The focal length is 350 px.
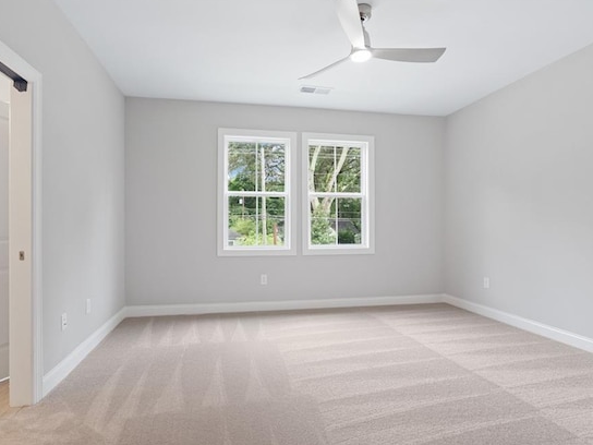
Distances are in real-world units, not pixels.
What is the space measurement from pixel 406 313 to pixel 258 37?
341cm

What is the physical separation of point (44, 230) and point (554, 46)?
13.9 ft

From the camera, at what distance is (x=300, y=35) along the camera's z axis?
285 centimetres

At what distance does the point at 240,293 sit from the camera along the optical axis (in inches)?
171

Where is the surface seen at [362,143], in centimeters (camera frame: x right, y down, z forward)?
(88, -106, 479)

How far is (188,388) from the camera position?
231 centimetres

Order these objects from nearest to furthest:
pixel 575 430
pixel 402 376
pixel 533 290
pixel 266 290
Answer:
pixel 575 430 → pixel 402 376 → pixel 533 290 → pixel 266 290

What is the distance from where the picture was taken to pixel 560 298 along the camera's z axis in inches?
134

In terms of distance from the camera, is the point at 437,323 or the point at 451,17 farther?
the point at 437,323

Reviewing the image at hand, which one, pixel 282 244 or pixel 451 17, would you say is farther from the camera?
pixel 282 244

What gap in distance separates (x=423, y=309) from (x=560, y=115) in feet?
8.35

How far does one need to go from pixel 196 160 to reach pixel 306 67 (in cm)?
172

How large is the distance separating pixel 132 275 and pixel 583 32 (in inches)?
192

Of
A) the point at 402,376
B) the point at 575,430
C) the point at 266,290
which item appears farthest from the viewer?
the point at 266,290

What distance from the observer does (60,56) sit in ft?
8.00

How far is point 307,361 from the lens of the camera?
111 inches

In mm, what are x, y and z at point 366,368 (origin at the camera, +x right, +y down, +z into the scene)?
(535, 1115, 2721)

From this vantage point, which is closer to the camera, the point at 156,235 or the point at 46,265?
the point at 46,265

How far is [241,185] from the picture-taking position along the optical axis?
446cm

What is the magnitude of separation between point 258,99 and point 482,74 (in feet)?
7.88

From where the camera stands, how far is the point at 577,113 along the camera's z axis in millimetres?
3256

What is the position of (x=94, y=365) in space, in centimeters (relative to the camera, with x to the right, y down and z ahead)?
(-156, 111, 264)

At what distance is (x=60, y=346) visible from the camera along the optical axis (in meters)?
2.40
